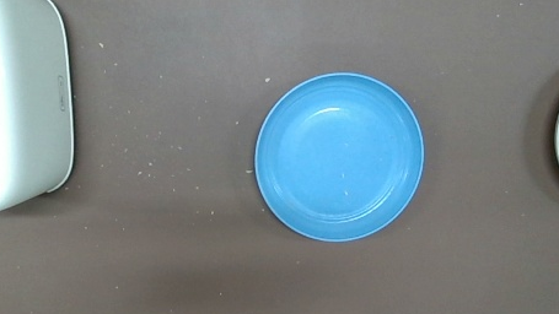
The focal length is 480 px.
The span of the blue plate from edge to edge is 20 centimeters.
